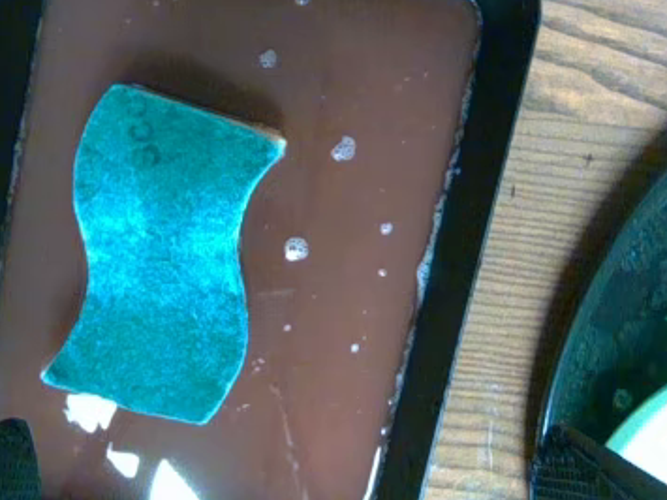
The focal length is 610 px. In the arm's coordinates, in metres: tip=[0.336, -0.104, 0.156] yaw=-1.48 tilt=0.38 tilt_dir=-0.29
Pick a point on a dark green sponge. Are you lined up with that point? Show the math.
Dark green sponge: at (171, 164)
Where the gripper would land: (230, 291)
Error right in the image ≈ -0.021 m
Error up in the image ≈ 0.046 m
Image right, in the arm's axes = (cos(yaw), sin(yaw)) = (cos(-1.48), sin(-1.48)) = (0.091, -0.996)
Image up, in the arm's axes = (-sin(yaw), cos(yaw)) = (0.996, 0.091)
Move = error right × image right + error up × image up = -0.021 × (0.091, -0.996) + 0.046 × (0.996, 0.091) = (0.044, 0.025) m
Target = tip + move = (0.336, -0.104) + (0.044, 0.025) = (0.380, -0.079) m
Length of the move = √(0.044² + 0.025²) = 0.051 m
Lined up (within 0.02 m)? 0.051 ≥ 0.02, so no
